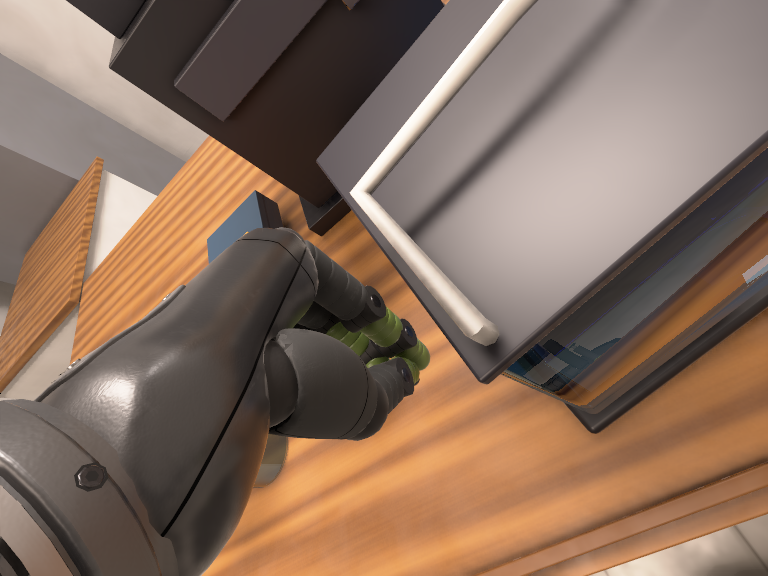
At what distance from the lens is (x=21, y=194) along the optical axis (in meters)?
1.847

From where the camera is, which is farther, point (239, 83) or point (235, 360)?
point (239, 83)

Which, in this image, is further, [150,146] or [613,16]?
[150,146]

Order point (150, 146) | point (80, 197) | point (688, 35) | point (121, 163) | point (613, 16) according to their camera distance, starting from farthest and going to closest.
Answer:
1. point (150, 146)
2. point (121, 163)
3. point (80, 197)
4. point (613, 16)
5. point (688, 35)

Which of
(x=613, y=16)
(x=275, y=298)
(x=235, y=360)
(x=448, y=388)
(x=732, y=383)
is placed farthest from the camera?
(x=448, y=388)

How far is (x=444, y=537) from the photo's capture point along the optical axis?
373 millimetres

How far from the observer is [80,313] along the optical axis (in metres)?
1.252

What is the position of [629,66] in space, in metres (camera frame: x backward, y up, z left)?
(-0.158, 0.089, -0.099)

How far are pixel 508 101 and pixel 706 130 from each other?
8.3cm

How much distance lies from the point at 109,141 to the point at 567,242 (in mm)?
2746

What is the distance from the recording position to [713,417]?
0.289 metres

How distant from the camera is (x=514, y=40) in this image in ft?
0.654

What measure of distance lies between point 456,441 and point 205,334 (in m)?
0.363

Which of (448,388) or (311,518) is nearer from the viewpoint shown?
(448,388)

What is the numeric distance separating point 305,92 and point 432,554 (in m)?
0.521

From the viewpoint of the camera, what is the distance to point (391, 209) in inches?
8.35

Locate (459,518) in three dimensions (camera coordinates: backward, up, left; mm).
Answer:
(-371, -218, -71)

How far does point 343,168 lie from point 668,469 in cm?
32.3

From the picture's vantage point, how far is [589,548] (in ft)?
0.978

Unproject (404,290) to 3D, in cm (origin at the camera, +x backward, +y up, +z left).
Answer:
(-50.1, -0.3, -2.6)

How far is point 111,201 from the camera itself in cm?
175.1

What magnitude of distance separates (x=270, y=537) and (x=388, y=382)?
47.1 cm

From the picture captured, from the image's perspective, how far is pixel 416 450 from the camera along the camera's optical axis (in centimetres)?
41.9
